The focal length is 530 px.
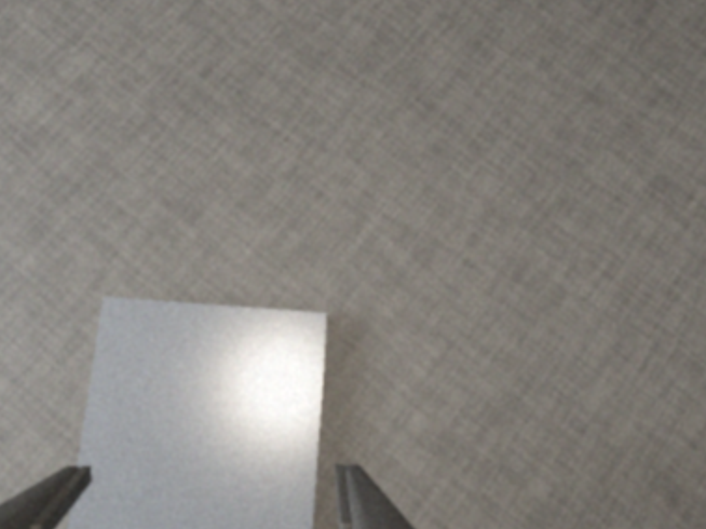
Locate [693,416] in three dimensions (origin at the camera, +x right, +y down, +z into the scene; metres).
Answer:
(0.114, 0.051, 0.190)

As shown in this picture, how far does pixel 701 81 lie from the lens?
0.716ft

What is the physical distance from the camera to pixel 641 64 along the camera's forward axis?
21.7cm

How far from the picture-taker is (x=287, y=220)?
19.0 cm

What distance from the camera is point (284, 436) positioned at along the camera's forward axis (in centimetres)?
16.8

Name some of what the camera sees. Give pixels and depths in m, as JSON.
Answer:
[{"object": "tile", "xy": [202, 427], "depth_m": 0.166}]

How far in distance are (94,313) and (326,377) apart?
0.08m

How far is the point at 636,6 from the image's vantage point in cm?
22.3

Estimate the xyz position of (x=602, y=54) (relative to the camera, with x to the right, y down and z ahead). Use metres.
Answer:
(0.096, -0.081, 0.216)

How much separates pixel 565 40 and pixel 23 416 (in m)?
0.24

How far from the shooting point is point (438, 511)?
175mm

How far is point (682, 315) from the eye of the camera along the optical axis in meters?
0.20

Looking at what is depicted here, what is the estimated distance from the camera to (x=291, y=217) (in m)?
0.19
